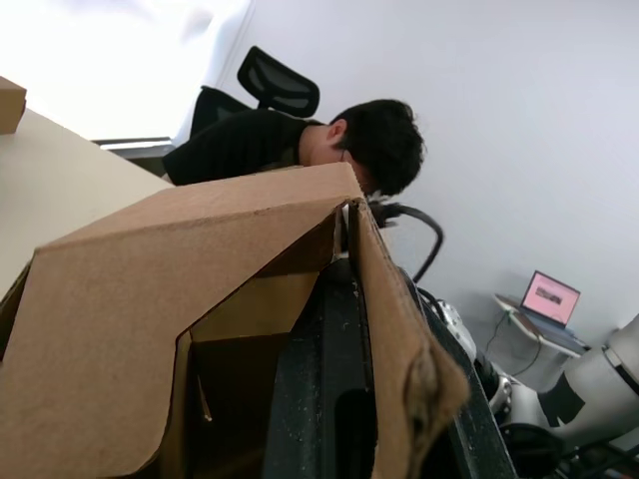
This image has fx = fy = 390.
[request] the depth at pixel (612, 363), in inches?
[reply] ~12.8in
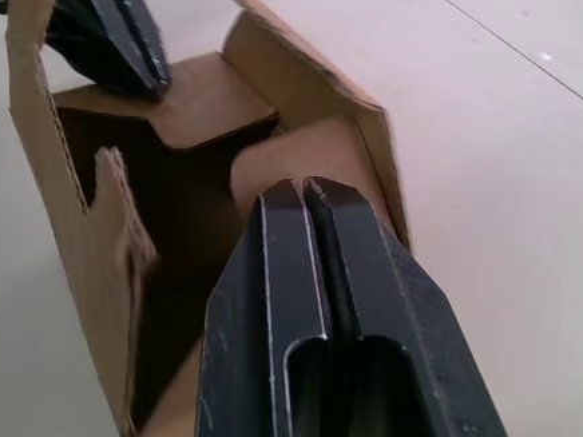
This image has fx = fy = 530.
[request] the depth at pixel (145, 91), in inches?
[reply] ~5.5in
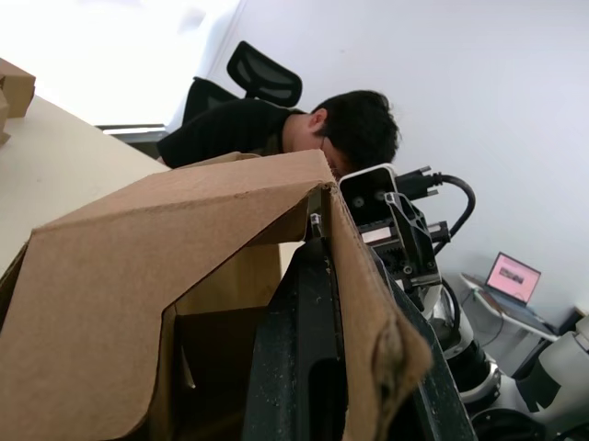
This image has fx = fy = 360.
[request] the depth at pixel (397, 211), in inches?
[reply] ~8.5in
